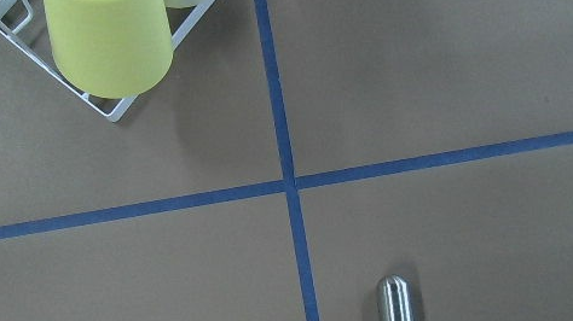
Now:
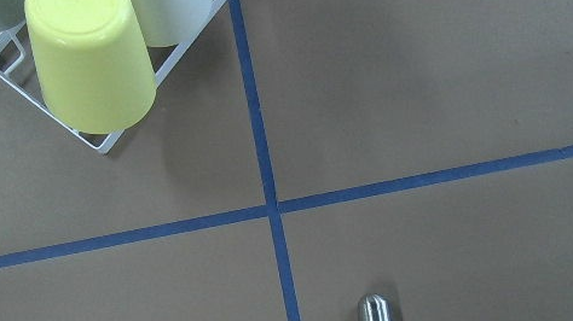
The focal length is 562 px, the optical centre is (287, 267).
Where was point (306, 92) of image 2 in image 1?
[328, 62]
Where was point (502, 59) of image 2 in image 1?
[534, 33]
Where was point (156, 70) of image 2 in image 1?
[173, 32]
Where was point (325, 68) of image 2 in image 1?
[349, 37]
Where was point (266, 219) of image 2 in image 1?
[283, 194]
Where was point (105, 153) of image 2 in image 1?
[115, 121]
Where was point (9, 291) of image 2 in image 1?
[12, 263]
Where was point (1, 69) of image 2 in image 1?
[9, 28]
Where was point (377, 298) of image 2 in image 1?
[398, 280]
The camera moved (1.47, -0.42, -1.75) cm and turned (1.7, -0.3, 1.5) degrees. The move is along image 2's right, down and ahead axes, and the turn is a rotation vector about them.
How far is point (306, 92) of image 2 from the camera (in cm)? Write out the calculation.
Match in image 1: (328, 62)
Lens distortion: small
Without the rotation = (328, 62) rotated by (-1.7, 0.3, -1.5) degrees = (325, 80)
Shift in x = 325 - 306 = 19 px
Pixels from centre = 325 - 287 = 38 px
Depth = (focal length * move right - pixels from centre * move ahead) / shift = (562 * 1.47 - 38 * (-1.75)) / 19 = (826.14 - (-66.5)) / 19 = 892.64 / 19 = 47.0 cm
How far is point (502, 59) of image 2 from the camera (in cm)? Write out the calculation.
Match in image 1: (534, 33)
Lens distortion: small
Without the rotation = (534, 33) rotated by (-1.7, 0.3, -1.5) degrees = (529, 46)
Shift in x = 529 - 502 = 27 px
Pixels from centre = 529 - 287 = 242 px
Depth = (focal length * move right - pixels from centre * move ahead) / shift = (562 * 1.47 - 242 * (-1.75)) / 27 = (826.14 - (-423.5)) / 27 = 1249.64 / 27 = 46.3 cm
